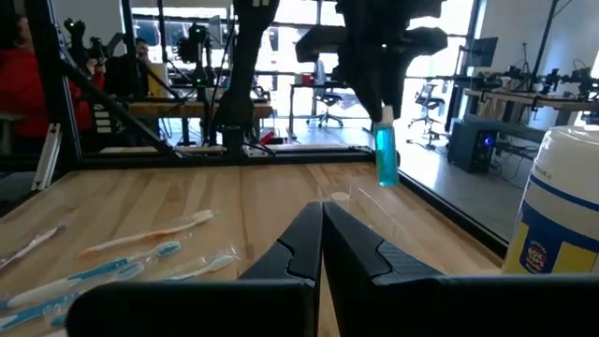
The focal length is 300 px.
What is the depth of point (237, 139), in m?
0.734
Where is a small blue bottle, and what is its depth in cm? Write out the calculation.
Location: (384, 127)
Edges: (383, 108), (388, 186)
Size in pixels = sqrt((388 - 383)**2 + (186 - 108)**2) = 78 px
True size ~ 8.9 cm
Depth = focal length * true size / size in pixels = 300 * 8.9 / 78 = 34.2 cm
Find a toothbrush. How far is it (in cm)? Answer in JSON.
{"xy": [167, 248], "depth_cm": 40.1}
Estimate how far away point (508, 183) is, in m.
2.914
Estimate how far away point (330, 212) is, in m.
0.093
